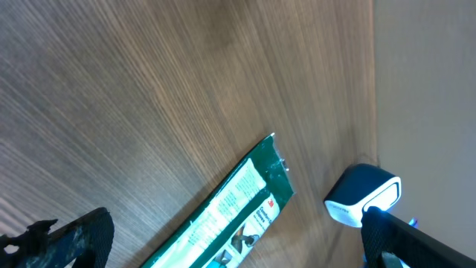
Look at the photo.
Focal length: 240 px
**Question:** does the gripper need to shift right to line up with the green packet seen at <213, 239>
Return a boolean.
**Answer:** False

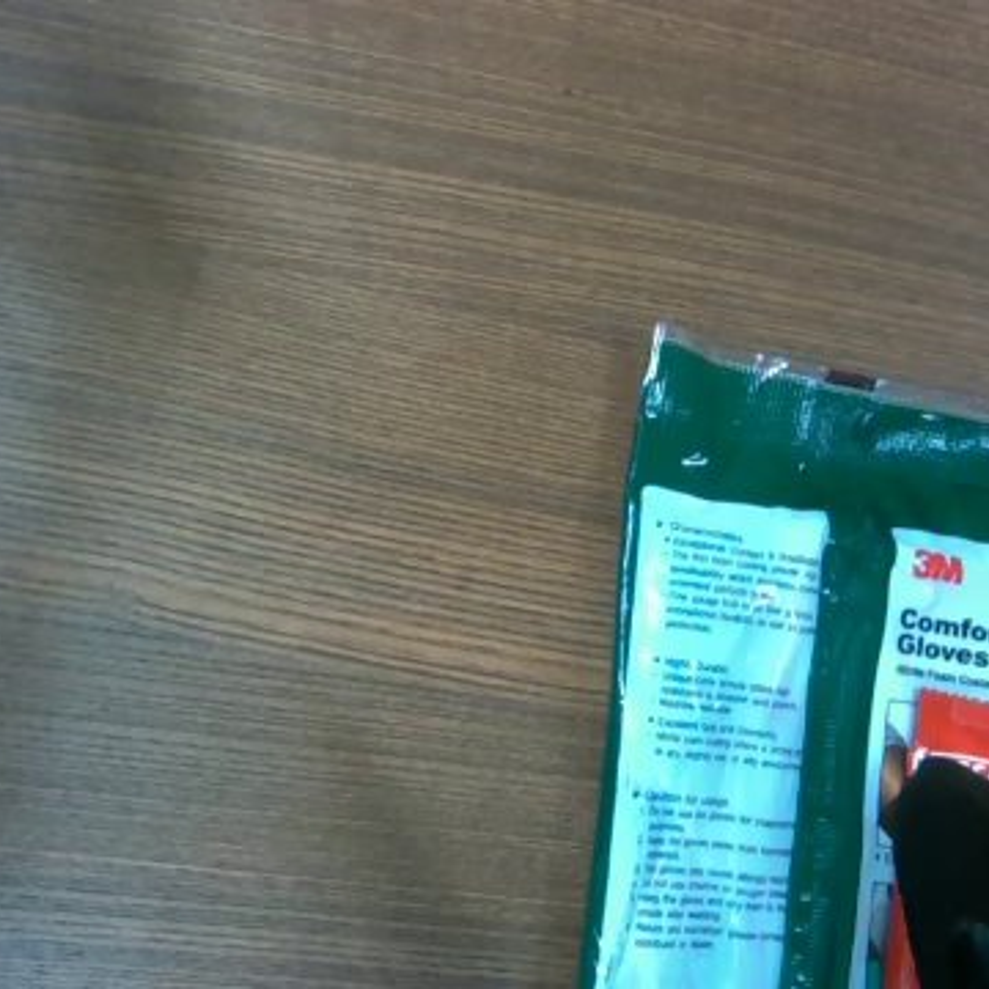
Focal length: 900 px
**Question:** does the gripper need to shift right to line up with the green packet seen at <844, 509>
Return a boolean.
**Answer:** True

